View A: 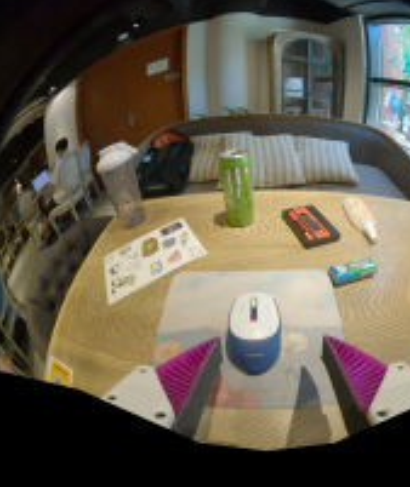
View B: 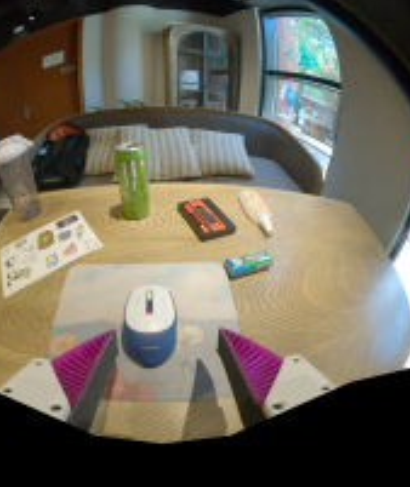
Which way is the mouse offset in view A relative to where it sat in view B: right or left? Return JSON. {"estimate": "right"}
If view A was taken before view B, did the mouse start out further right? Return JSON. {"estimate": "yes"}
